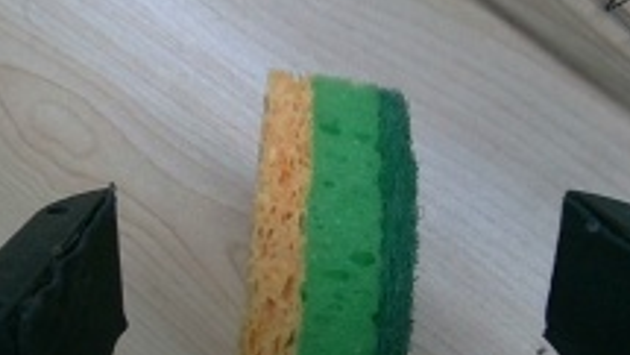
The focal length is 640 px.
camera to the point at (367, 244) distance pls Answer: about 10.1 centimeters
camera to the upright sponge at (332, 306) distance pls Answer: about 9.7 centimeters
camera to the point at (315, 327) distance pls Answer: about 9.6 centimeters
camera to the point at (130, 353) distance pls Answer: about 19.2 centimeters
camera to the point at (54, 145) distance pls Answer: about 19.8 centimeters
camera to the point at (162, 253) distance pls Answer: about 19.6 centimeters
